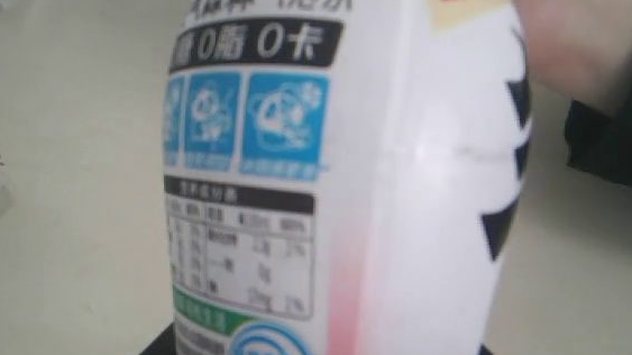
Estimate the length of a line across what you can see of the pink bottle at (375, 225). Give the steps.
Real span ≈ 5.3 cm
Edges: (167, 225), (510, 225)
Span in the image = 510 − 167 = 343 px
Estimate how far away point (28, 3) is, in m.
0.351
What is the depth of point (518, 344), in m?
0.307
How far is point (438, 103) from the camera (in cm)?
7.1
